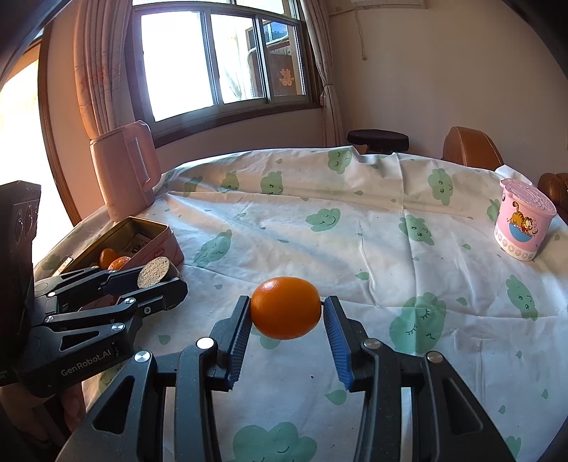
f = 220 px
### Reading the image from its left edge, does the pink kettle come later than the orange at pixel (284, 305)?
no

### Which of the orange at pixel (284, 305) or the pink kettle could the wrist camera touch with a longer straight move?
the pink kettle

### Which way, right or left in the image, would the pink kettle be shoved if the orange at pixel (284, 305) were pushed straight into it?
left

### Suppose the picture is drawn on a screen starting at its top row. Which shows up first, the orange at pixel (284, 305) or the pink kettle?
the pink kettle

